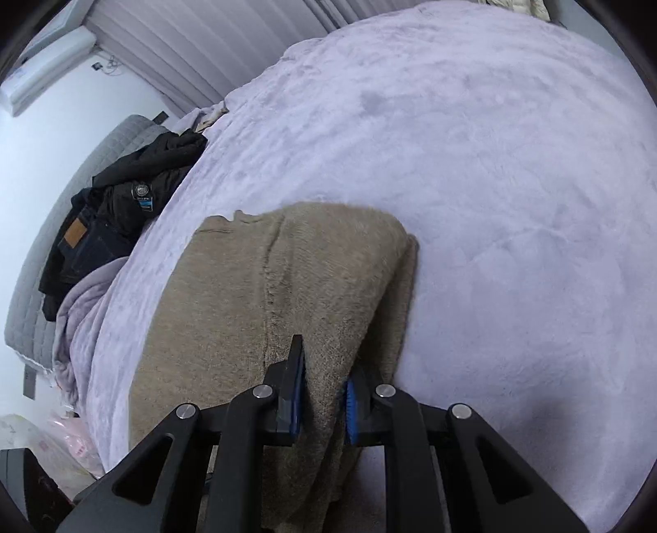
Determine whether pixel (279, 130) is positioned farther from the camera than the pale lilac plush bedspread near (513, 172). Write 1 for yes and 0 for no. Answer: 1
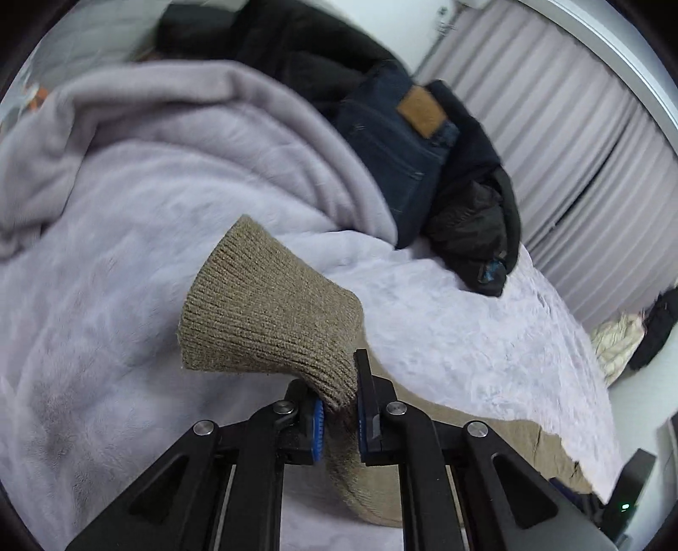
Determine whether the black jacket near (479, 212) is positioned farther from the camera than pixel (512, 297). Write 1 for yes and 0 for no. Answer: 0
